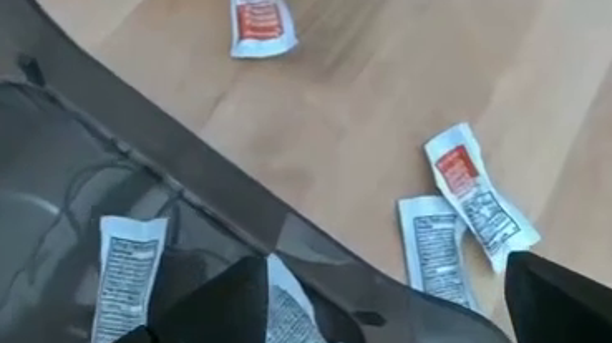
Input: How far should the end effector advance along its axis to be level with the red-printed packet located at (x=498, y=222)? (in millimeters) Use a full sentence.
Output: In the gripper's forward direction, the gap from the tips to the red-printed packet located at (x=498, y=222) measures 111 mm.
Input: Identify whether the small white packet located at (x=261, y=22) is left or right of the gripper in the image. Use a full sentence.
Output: The lateral correction needed for the small white packet located at (x=261, y=22) is to the left.
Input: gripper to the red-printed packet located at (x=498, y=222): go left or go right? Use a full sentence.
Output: Relative to my fingers, the red-printed packet located at (x=498, y=222) is on my right.
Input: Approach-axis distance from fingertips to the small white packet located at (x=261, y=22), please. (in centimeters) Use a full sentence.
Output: To be level with the small white packet located at (x=261, y=22), the gripper must still advance 12 cm.
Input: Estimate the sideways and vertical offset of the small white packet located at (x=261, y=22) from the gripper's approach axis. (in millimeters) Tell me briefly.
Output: You'd move 40 mm left and 41 mm up.
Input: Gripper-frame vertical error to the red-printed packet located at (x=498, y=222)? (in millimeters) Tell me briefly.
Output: Go 40 mm down.
